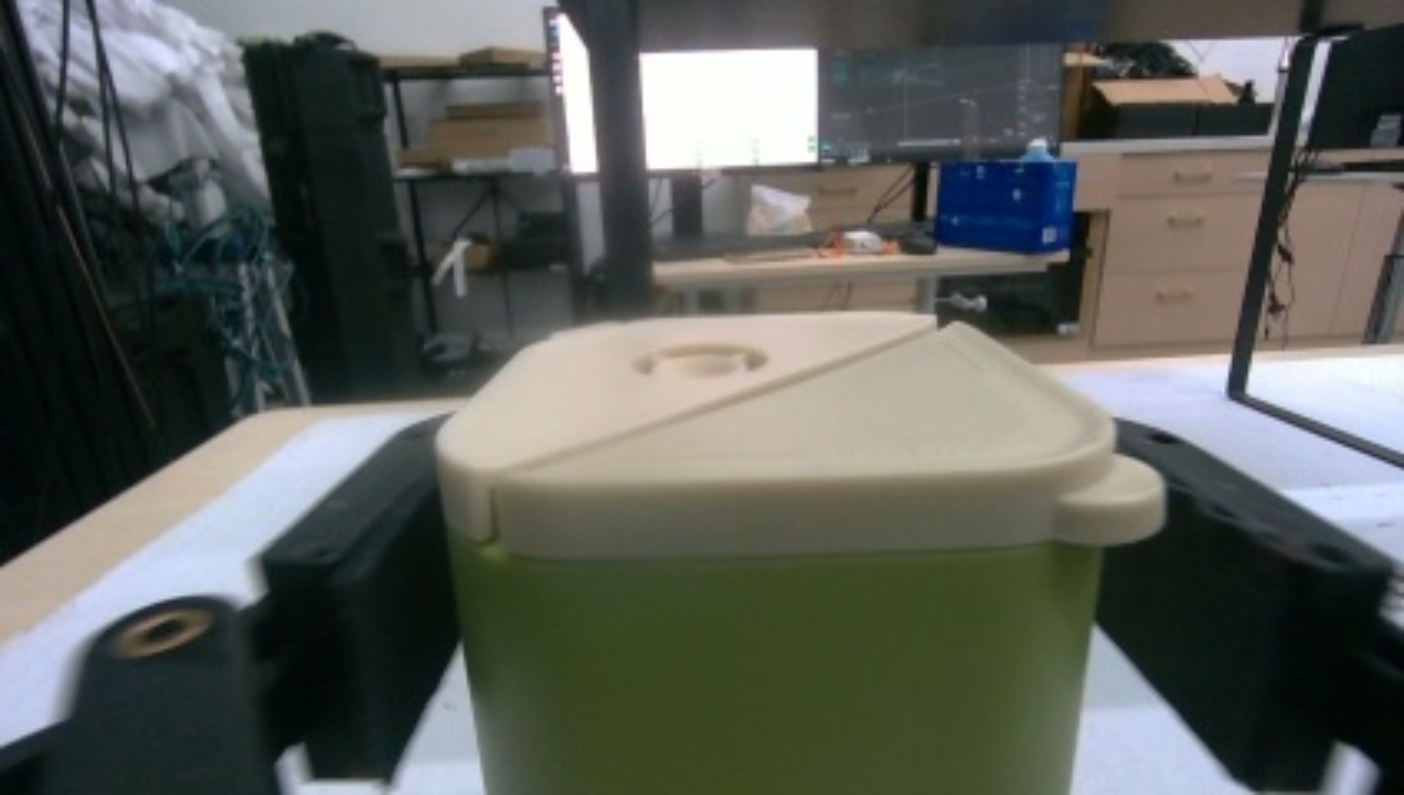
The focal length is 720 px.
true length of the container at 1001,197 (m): 0.24
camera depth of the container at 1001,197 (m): 1.33
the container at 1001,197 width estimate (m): 0.16
